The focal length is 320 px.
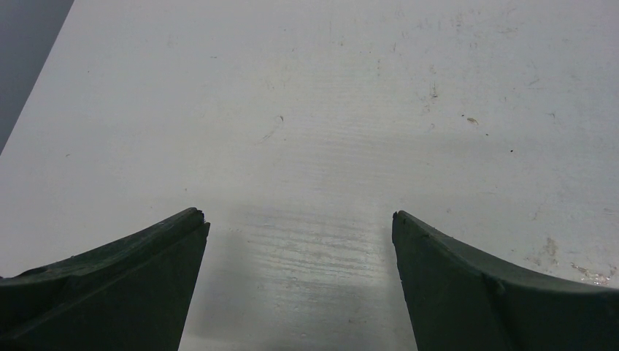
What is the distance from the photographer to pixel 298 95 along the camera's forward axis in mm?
209

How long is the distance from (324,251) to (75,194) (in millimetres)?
165

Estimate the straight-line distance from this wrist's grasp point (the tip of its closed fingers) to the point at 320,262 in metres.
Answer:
0.036

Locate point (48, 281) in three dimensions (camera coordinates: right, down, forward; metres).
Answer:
(-0.052, 0.021, 0.063)

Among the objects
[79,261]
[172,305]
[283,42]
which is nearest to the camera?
[79,261]

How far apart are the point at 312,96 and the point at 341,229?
9.0 cm

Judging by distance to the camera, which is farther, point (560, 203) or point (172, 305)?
point (560, 203)

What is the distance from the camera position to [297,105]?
20.6 cm

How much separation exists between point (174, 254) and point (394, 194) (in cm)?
11.8

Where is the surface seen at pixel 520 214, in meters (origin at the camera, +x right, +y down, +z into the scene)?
(0.113, 0.019, 0.167)

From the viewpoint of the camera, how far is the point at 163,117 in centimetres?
21.6

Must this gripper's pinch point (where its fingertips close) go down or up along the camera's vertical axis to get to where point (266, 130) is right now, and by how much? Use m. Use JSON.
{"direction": "up", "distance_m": 0.048}

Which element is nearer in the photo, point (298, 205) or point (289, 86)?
point (298, 205)

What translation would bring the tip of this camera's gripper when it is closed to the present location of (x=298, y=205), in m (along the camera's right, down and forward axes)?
(0.000, -0.002, 0.033)

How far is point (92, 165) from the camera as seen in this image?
0.209 metres

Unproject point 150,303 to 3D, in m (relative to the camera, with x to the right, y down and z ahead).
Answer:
(-0.049, 0.039, 0.098)

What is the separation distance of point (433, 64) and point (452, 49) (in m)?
0.018

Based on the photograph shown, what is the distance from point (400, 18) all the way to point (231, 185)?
16.5 centimetres

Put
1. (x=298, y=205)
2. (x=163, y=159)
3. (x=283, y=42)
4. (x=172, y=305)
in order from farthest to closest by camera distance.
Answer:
(x=283, y=42) > (x=163, y=159) > (x=298, y=205) > (x=172, y=305)

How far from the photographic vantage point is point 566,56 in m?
0.196

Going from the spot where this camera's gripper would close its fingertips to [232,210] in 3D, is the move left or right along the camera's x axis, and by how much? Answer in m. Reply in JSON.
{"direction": "left", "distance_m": 0.039}

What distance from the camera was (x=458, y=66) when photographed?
20.3 centimetres

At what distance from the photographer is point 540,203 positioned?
167 millimetres

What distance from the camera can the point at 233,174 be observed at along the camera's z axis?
19.4 centimetres

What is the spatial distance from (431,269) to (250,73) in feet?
0.581

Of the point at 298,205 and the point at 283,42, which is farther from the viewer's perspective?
the point at 283,42

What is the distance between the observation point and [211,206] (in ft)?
0.619
